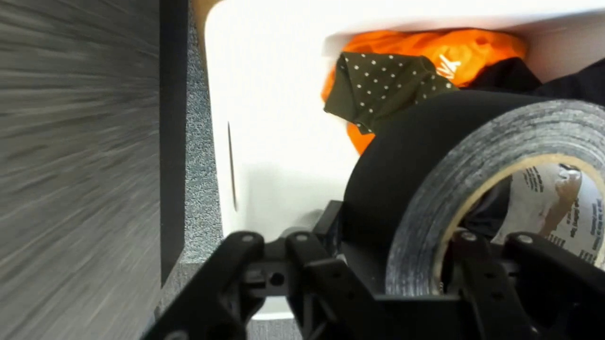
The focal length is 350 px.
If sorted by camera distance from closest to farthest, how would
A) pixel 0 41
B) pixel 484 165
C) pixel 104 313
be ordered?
pixel 484 165, pixel 0 41, pixel 104 313

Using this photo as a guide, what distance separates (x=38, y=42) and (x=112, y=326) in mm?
516

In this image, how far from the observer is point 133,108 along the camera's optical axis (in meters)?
0.667

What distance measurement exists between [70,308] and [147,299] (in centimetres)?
36.6

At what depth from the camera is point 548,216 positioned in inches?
6.46

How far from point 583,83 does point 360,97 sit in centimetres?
20.8

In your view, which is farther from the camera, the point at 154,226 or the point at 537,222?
the point at 154,226

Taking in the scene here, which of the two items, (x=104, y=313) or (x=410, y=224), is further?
(x=104, y=313)

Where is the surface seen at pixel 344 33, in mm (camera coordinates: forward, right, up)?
(389, 46, 155)

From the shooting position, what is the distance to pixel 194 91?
1050 mm

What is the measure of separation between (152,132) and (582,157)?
802 millimetres

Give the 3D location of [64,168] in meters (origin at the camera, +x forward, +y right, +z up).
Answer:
(0.466, -0.322, 0.004)

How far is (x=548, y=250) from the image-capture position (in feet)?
0.378

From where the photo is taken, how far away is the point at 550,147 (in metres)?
0.117

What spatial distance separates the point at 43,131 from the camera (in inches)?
16.49

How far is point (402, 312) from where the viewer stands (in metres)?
0.091

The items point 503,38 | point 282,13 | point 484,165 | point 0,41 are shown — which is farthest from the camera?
point 503,38

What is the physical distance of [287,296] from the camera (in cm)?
12.1

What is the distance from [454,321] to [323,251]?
4.4 centimetres

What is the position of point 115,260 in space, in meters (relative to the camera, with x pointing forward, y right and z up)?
(0.647, -0.352, -0.165)

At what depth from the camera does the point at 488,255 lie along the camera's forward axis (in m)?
0.114

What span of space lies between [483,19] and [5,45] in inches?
18.83

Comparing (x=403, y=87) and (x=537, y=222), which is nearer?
(x=537, y=222)
